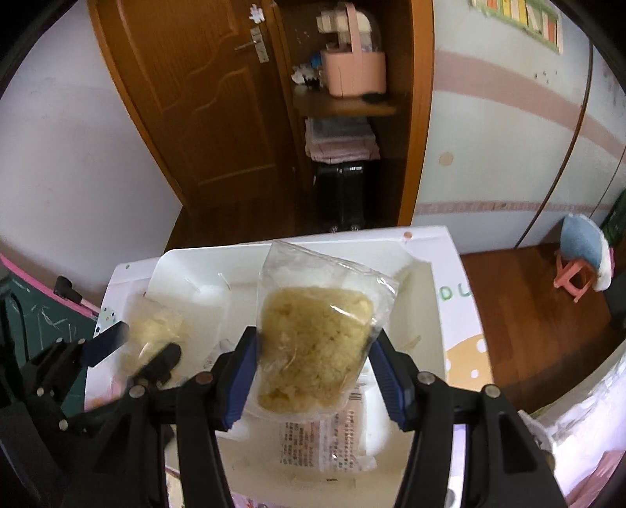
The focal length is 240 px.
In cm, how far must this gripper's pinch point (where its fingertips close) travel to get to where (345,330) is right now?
2.6

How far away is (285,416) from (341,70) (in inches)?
29.66

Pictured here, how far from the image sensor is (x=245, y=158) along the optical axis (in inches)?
48.26

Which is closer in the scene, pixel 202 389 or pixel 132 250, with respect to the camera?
pixel 202 389

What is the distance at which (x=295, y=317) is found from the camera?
4.39 inches

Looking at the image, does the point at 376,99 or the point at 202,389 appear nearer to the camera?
the point at 202,389

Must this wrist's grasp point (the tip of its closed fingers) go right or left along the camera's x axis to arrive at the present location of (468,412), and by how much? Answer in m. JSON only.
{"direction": "right", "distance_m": 0.054}

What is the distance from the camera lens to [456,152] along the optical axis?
0.569m

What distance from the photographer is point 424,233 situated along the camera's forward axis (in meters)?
0.330

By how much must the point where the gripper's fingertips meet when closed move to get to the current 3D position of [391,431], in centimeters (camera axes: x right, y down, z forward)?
(7.9, 13.3, 6.9)

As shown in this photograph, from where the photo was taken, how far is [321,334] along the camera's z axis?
0.109 m

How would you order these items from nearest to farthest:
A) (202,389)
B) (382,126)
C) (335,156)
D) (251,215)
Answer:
(202,389)
(382,126)
(335,156)
(251,215)

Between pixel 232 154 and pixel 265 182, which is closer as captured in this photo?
pixel 232 154

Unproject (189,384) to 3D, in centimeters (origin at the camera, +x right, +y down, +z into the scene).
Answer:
(-4.4, 4.1, 6.9)

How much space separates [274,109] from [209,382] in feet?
4.111

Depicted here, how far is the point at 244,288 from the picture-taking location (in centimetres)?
31.8

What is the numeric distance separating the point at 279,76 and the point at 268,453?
1.276 m

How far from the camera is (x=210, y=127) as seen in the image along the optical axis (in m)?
1.028

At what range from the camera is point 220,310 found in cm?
30.9

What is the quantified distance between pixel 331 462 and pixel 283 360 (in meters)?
0.134

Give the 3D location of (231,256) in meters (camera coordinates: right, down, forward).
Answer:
(-0.093, -0.015, 0.261)

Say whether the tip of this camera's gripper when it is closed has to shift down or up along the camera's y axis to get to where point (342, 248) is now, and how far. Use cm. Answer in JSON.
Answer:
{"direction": "up", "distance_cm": 5.7}

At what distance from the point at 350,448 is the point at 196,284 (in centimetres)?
28.7

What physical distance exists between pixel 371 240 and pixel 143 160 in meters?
1.425

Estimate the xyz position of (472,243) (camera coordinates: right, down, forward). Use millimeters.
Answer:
(754, -124, 957)

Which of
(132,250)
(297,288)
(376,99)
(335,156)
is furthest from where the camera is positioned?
(132,250)

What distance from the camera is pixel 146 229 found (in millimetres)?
1085
